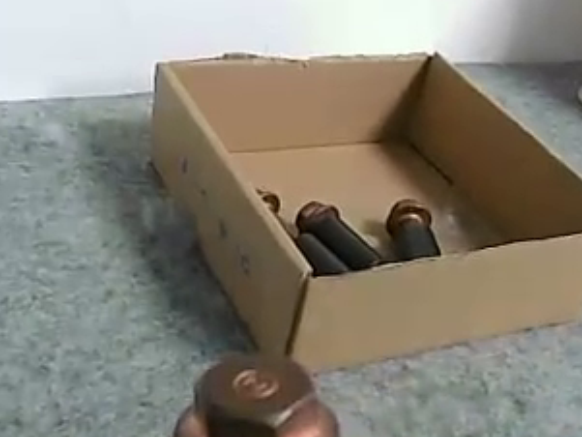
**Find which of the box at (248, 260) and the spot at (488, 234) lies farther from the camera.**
It's the spot at (488, 234).

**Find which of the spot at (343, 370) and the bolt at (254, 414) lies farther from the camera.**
It's the spot at (343, 370).

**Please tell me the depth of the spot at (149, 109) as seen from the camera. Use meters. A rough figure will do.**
I'd estimate 0.50 m.

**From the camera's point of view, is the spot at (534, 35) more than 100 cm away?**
No

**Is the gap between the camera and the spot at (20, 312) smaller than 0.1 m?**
No

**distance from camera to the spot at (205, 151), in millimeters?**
The camera is 400 mm from the spot at (205, 151).

